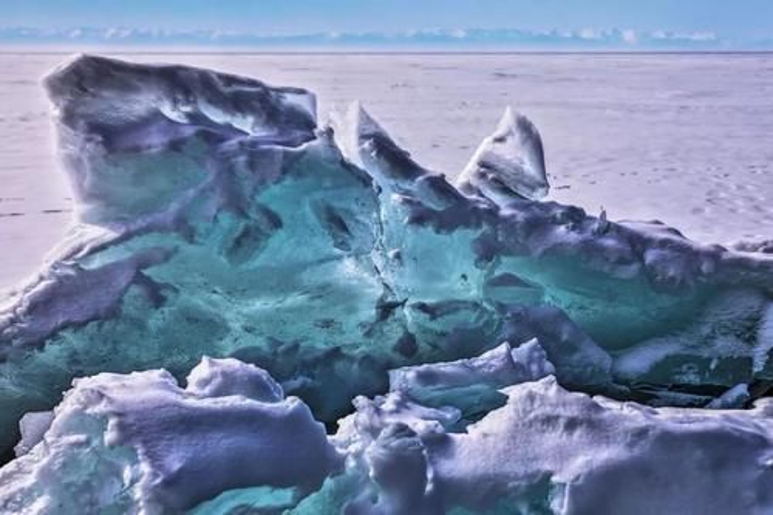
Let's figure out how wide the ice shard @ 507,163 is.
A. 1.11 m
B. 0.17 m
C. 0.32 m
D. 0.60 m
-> C.
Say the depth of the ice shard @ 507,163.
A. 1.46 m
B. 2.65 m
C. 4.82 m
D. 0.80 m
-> C.
